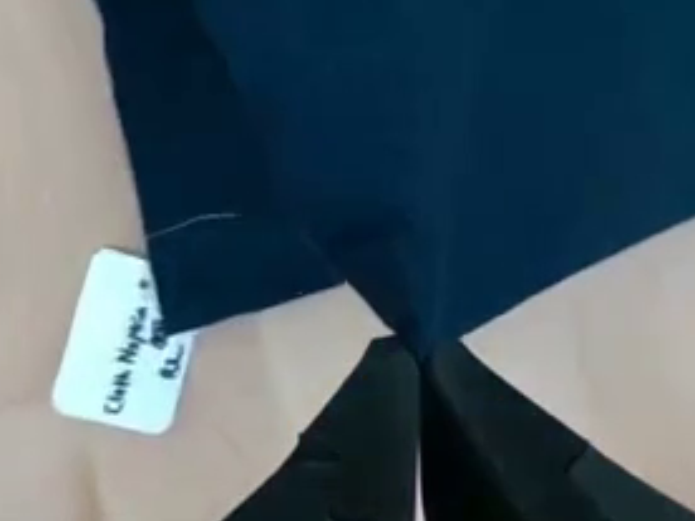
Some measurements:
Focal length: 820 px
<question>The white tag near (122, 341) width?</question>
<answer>36 millimetres</answer>
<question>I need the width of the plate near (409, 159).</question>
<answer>I don't see the plate anywhere in the frame.</answer>
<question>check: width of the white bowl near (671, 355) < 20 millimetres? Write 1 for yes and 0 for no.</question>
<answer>This image doesn't seem to have a white bowl in it.</answer>
